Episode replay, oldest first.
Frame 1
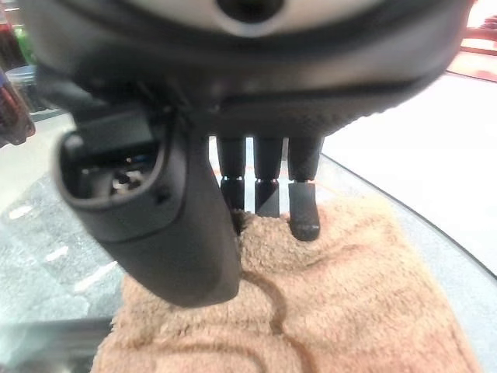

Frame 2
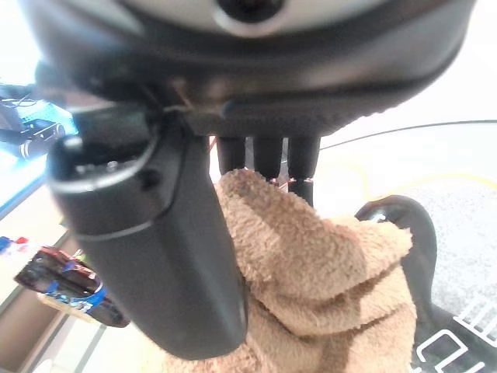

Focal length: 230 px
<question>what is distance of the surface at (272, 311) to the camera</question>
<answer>Around 3.3in.</answer>
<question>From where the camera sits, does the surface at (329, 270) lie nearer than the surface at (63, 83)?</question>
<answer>No.</answer>
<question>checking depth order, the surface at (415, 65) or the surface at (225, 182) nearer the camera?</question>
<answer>The surface at (415, 65).</answer>
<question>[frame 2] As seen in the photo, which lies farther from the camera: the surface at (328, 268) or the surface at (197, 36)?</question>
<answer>The surface at (328, 268).</answer>
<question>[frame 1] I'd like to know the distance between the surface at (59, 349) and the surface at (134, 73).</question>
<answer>Around 5.7in.</answer>
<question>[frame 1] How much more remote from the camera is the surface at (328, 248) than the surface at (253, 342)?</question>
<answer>Around 0.9in.</answer>
